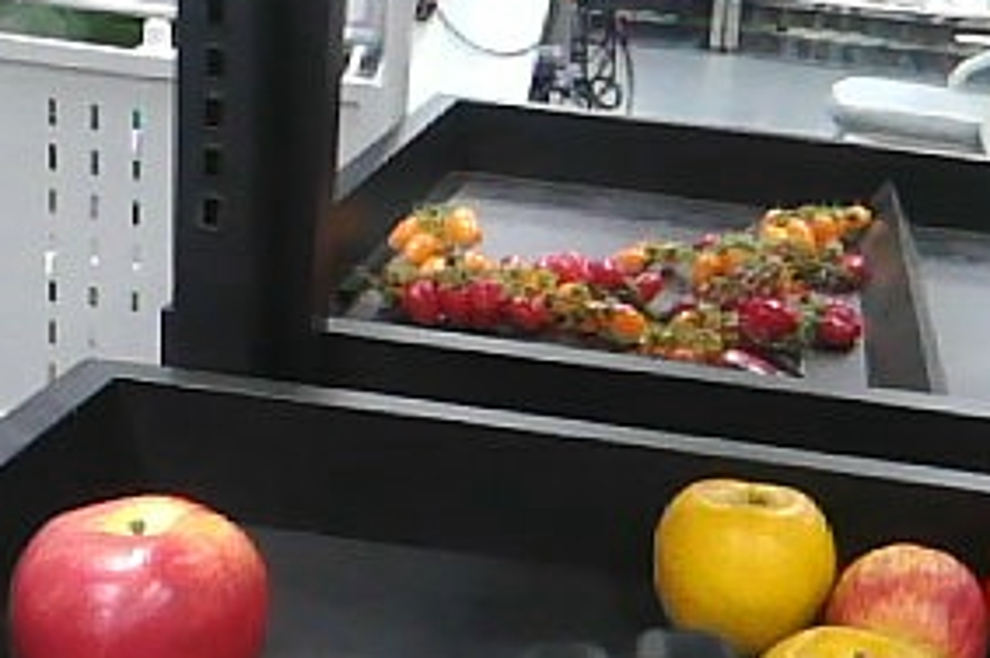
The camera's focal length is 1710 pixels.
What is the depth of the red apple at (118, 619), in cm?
61.8
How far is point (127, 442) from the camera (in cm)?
85.8
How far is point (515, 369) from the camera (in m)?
0.945
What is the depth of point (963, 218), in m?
1.630
